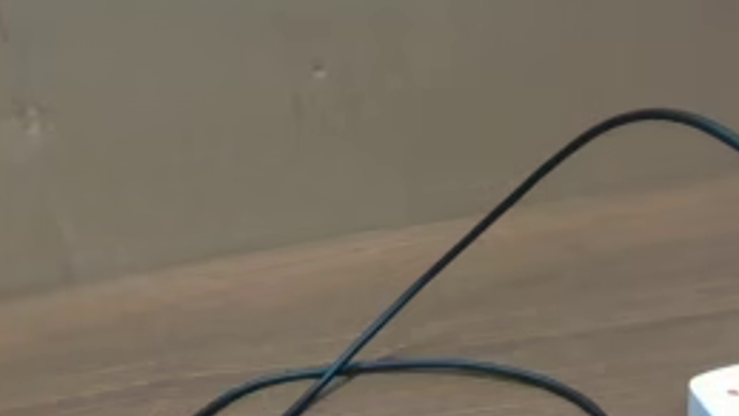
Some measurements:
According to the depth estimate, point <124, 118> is 60 centimetres from the camera.
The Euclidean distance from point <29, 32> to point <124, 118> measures 8 centimetres.
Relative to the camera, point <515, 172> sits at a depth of 64 centimetres.
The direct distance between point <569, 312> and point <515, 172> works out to 15 centimetres.
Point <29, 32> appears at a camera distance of 58 centimetres.
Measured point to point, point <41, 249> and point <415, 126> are 27 centimetres apart.
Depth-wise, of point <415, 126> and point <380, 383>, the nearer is point <380, 383>.
